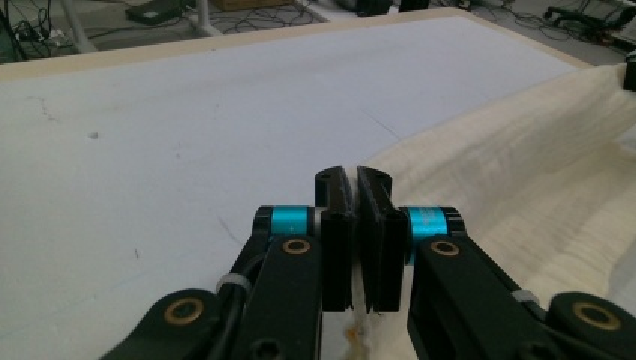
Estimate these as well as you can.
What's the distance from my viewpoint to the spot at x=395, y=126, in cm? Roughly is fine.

Its depth is about 26 centimeters.

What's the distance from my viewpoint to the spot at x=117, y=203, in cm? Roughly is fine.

Its depth is about 17 centimeters.

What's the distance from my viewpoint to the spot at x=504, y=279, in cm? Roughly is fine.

Its depth is about 6 centimeters.

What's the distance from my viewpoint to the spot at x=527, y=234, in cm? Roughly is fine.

Its depth is about 19 centimeters.

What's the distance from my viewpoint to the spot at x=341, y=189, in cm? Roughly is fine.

Its depth is about 9 centimeters.

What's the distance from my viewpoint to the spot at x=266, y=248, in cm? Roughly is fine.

Its depth is about 8 centimeters.

